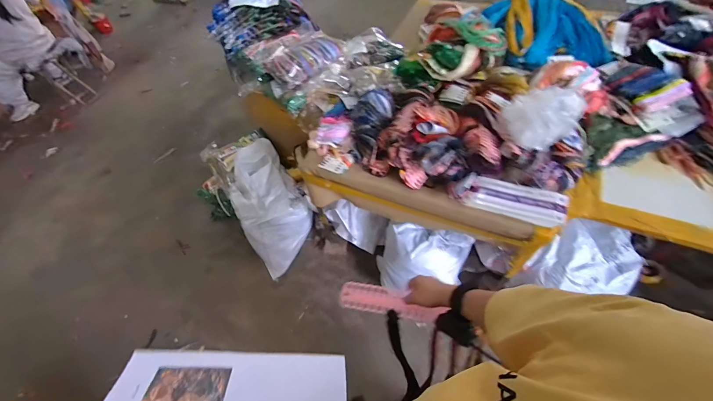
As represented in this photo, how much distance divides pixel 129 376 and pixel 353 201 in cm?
84.1

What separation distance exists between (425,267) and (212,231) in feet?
4.186

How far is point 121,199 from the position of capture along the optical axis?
5.920 ft

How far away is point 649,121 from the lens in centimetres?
93.3

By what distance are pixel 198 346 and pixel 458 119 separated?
4.618 feet

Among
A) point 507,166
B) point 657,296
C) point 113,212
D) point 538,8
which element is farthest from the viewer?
point 113,212

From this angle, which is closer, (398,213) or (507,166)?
(507,166)

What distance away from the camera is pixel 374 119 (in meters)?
1.023

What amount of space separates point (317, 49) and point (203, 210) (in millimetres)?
1168

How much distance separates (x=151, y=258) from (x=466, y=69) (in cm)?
177.1

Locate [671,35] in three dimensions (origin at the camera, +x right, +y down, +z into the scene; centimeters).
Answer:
(132.5, -69.6, 128.2)

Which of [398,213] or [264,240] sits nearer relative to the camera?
[398,213]

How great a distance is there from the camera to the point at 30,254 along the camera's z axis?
1.613 metres

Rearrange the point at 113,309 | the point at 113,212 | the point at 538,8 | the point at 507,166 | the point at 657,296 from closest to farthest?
the point at 507,166, the point at 538,8, the point at 657,296, the point at 113,309, the point at 113,212

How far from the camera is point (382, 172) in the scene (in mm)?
1034

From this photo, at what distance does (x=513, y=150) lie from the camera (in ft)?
2.831

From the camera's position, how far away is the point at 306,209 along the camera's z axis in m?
1.468

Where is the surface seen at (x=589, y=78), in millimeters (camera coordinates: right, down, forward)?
(813, -425, 1062)

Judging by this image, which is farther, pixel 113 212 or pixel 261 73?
pixel 113 212

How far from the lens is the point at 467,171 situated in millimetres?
931

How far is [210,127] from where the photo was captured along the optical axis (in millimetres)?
2397

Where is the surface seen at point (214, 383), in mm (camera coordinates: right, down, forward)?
(-186, 241, 400)

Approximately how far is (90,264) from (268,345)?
1019 millimetres
